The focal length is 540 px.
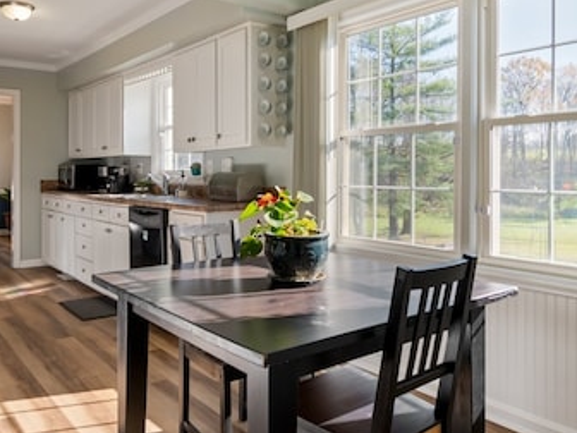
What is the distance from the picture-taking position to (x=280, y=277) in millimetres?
2021

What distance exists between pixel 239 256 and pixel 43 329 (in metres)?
2.28

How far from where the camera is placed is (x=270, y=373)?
4.37 feet

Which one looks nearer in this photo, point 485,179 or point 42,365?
point 485,179

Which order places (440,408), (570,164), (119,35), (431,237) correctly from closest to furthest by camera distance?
1. (440,408)
2. (570,164)
3. (431,237)
4. (119,35)

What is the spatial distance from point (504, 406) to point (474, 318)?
933 millimetres

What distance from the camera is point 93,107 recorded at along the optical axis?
600 cm

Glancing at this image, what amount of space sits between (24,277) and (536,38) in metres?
5.45

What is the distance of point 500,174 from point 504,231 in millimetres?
271

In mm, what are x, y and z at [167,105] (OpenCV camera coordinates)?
(-1237, -1135, 5312)

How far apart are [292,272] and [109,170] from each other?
4467 mm

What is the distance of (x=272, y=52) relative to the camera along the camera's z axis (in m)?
3.57

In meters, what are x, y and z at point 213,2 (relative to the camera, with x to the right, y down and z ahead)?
(-0.55, -1.58, 3.81)

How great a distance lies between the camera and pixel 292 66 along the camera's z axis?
3589 millimetres

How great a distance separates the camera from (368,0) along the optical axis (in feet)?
9.74

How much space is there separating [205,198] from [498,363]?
2596 millimetres

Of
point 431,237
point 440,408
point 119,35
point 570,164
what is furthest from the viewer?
point 119,35

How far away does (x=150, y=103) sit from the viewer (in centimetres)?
552

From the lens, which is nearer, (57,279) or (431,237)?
(431,237)

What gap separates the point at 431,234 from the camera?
2.91 m

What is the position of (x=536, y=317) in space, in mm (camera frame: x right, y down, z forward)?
(1088, 432, 2475)

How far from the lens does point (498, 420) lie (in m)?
2.66

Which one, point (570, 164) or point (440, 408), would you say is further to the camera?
point (570, 164)
